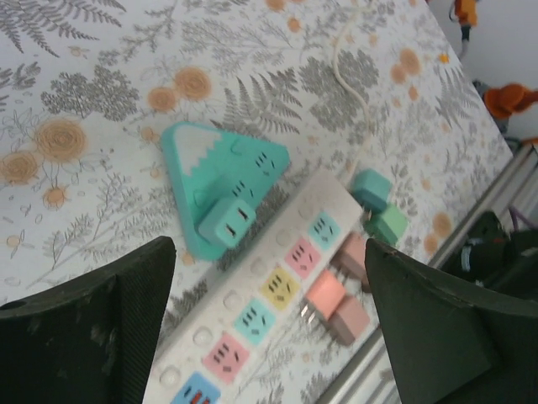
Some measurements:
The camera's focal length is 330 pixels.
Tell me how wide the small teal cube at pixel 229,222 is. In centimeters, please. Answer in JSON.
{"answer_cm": 3.8}
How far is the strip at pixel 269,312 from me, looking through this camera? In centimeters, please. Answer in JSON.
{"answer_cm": 33.2}
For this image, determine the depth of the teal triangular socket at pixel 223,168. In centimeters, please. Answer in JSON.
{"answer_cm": 32.4}
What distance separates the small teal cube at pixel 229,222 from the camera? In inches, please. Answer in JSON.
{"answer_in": 10.9}
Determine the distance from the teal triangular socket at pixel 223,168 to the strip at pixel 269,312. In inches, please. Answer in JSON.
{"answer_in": 6.0}
